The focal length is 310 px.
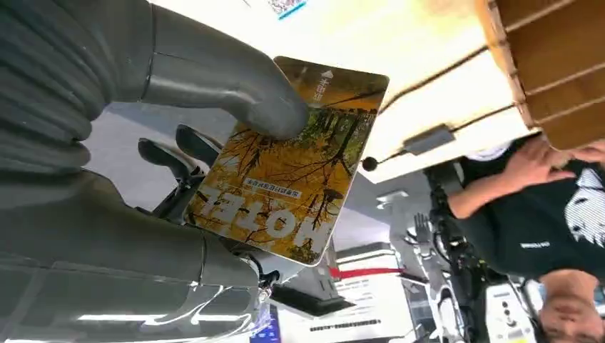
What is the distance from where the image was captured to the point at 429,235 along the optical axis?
7.456 ft
